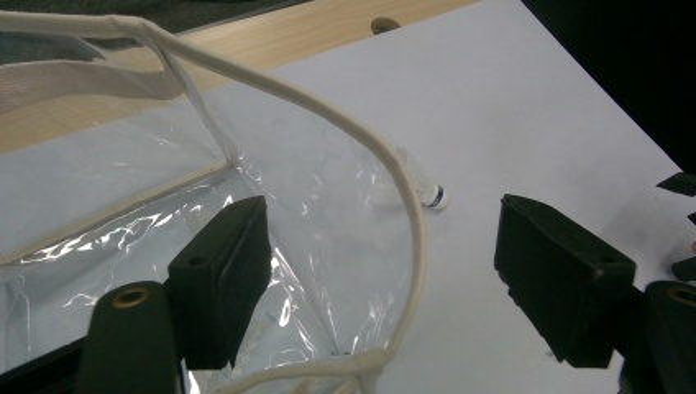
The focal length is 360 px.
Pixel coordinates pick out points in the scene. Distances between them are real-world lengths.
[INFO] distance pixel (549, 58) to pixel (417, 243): 0.536 metres
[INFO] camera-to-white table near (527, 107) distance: 0.493 metres
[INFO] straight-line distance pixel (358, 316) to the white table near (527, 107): 0.372 metres
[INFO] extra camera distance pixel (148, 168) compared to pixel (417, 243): 0.189 metres
